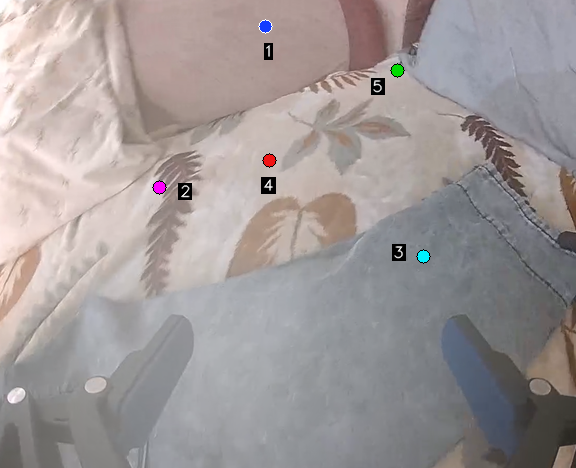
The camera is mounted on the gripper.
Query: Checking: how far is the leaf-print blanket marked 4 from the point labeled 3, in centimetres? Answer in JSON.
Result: {"answer_cm": 19.8}
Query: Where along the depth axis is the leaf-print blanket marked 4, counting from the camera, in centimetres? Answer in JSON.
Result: {"answer_cm": 35.5}
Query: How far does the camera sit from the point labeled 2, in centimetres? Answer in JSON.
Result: {"answer_cm": 34.3}
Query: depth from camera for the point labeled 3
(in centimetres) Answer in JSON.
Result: {"answer_cm": 24.8}
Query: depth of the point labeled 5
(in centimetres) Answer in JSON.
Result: {"answer_cm": 47.6}
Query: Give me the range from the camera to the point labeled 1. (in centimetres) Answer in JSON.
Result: {"answer_cm": 39.6}
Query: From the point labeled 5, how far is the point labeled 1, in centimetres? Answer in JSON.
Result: {"answer_cm": 23.7}
